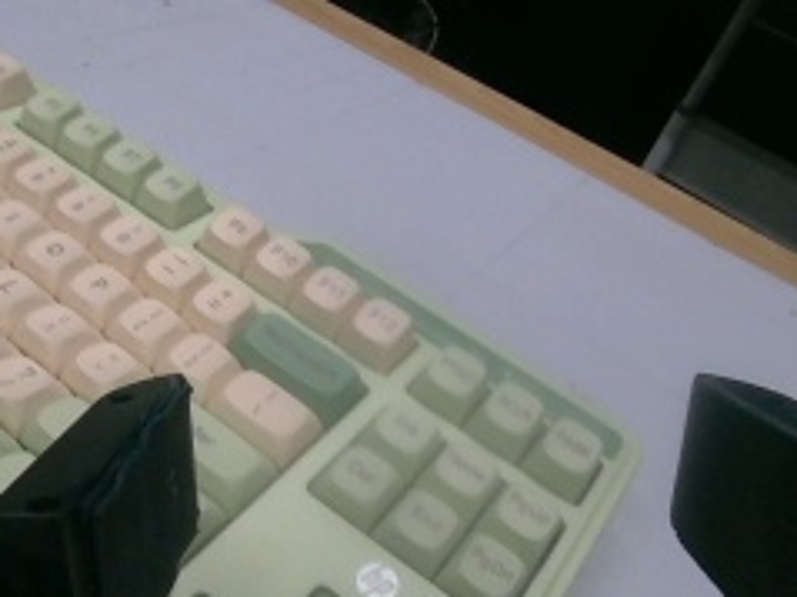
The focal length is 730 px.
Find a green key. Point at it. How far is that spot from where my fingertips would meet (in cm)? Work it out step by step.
Where the fingertips would meet: pixel (436, 442), depth ≈ 11.2 cm
Green key: pixel (278, 351), depth ≈ 19.9 cm
Forward = object depth − fingertip depth = 19.9 − 11.2 = 8.7 cm
Right of the fingertips ≈ -3.6 cm
Down from the fingertips ≈ -2.0 cm
Total distance = √(forward² + right² + down²) = √(8.7² + (-3.6)² + (-2.0)²) = 9.6 cm
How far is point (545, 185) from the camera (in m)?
0.391
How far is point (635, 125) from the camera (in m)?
1.600
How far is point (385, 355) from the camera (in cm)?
21.0
